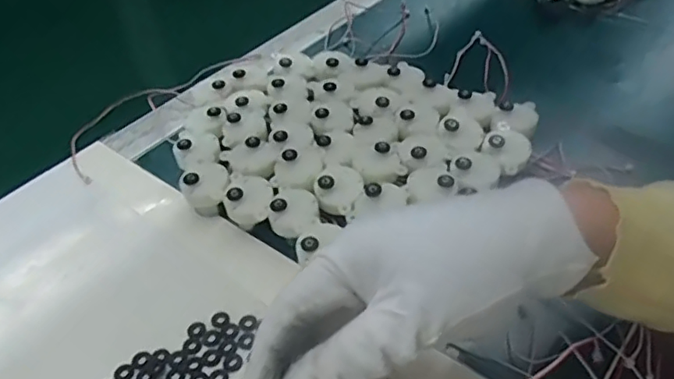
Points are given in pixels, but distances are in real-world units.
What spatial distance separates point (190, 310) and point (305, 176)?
11.2 cm

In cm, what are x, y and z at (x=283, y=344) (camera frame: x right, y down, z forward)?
(-2.2, 6.5, 24.4)

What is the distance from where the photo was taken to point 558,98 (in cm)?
47.5

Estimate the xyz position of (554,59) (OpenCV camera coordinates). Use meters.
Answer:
(0.188, -0.113, 0.507)

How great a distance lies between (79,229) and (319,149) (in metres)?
0.173

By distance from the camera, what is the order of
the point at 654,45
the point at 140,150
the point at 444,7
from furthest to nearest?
1. the point at 444,7
2. the point at 654,45
3. the point at 140,150

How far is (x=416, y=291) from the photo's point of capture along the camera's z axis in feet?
0.741

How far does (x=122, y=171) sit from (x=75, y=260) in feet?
0.275

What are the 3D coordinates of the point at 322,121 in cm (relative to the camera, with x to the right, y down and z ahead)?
(-1.1, -5.0, 42.9)

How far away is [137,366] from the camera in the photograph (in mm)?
320

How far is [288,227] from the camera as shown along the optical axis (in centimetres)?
35.9

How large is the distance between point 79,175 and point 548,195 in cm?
33.9

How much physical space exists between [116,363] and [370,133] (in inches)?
8.60

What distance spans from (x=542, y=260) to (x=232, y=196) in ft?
0.673

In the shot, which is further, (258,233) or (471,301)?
(258,233)

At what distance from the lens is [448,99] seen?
440 mm

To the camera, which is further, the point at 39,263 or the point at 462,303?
the point at 39,263

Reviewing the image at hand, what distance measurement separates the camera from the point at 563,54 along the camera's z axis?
512 millimetres

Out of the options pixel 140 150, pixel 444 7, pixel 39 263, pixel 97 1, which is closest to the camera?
pixel 39 263

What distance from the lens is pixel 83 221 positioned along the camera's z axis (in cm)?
40.2

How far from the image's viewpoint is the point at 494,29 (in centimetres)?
55.0

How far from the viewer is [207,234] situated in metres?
0.389

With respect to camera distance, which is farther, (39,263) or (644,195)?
(39,263)
